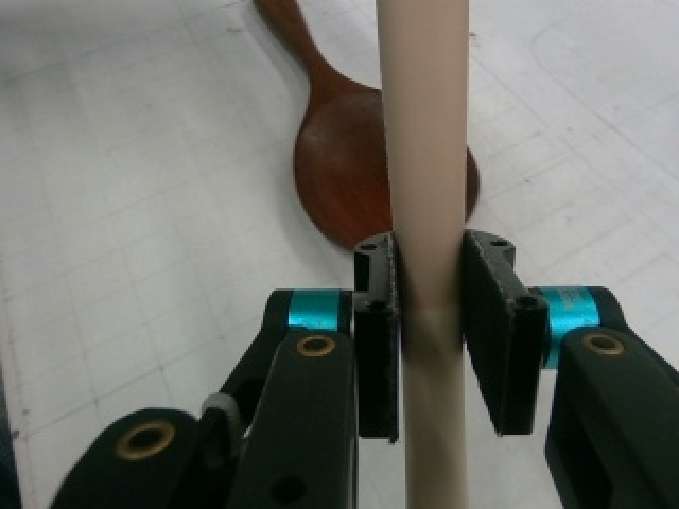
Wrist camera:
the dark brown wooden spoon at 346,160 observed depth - 20.2 centimeters.
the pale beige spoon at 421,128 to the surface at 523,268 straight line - 11.1 centimeters.
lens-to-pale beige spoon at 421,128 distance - 8.6 centimeters.
